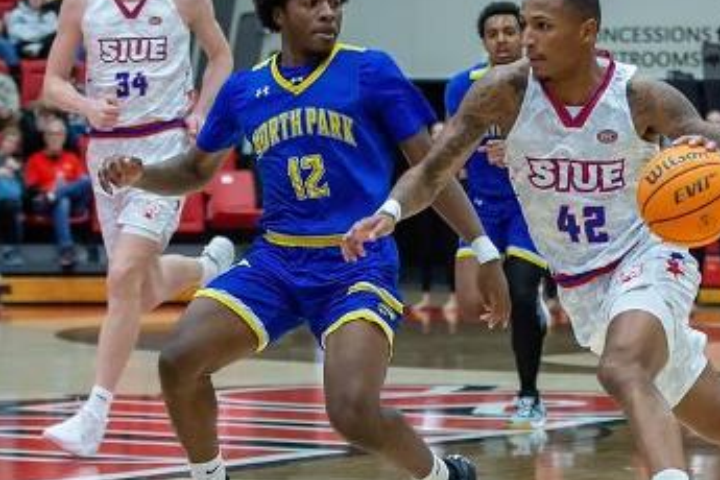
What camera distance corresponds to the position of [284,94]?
732 cm

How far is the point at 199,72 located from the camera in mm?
28091

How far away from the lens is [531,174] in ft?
23.2

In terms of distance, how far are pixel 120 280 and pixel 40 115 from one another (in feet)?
43.3

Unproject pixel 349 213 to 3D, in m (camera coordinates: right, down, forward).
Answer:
(-0.03, -0.08, 7.27)

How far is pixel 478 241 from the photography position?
7.52 meters

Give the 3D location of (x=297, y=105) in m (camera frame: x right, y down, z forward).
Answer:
(-0.19, -0.42, 7.28)

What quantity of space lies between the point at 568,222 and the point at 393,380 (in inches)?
284

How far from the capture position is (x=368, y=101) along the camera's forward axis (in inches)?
286

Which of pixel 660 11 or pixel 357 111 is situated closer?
pixel 357 111

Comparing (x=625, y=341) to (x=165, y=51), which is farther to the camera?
(x=165, y=51)

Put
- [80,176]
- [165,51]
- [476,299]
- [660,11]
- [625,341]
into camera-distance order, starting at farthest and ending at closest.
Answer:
[660,11], [80,176], [165,51], [476,299], [625,341]

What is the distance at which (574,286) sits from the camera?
7217mm

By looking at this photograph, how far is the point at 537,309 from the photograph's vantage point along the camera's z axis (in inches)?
463

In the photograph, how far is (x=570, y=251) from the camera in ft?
23.5

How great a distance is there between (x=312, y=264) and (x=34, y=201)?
1594cm

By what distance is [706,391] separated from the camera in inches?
285

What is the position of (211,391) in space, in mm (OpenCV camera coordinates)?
(-462, 472, 7282)

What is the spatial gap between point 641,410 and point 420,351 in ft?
34.2

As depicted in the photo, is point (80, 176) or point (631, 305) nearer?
point (631, 305)

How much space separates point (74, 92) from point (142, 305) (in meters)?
0.98

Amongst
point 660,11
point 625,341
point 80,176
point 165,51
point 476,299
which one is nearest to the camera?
point 625,341

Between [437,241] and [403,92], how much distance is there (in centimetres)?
2055
